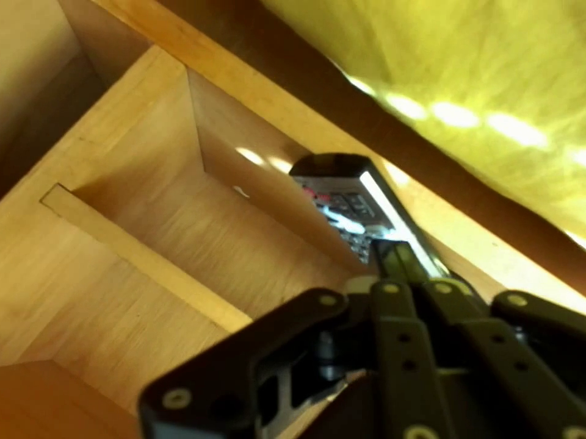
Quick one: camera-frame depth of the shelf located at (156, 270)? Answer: Around 17.9 centimetres.
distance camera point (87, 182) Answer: Around 18.8 centimetres.
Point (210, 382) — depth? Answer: Around 9.0 centimetres.
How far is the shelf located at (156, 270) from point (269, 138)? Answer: Around 8.2 centimetres.
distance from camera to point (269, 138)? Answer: Around 21.6 centimetres.
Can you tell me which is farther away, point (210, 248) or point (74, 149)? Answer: Point (210, 248).
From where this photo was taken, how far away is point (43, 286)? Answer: Around 21.4 centimetres.
